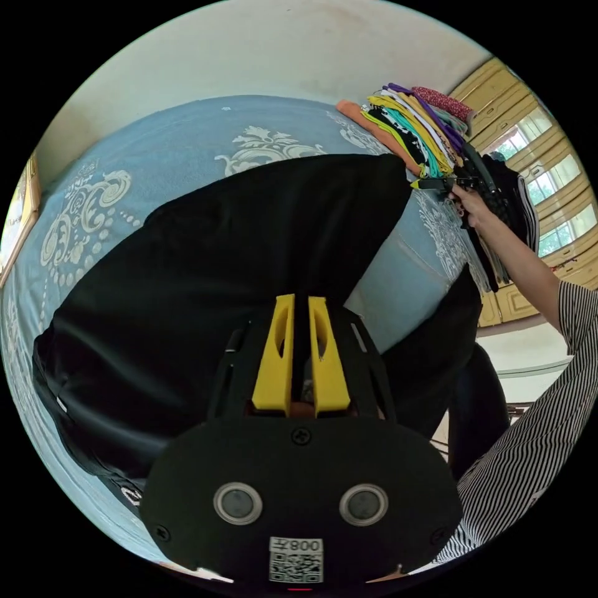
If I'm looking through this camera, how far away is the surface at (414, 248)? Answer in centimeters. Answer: I'd estimate 29.2cm.
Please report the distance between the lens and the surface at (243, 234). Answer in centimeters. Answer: That's 18.3cm.
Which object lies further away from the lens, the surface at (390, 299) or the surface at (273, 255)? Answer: Farther: the surface at (390, 299)
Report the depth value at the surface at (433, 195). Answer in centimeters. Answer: Its depth is about 43.7cm.
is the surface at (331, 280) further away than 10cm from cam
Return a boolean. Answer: True
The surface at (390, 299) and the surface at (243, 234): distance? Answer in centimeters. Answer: About 21.6cm apart.
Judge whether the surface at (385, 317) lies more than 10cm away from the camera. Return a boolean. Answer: True
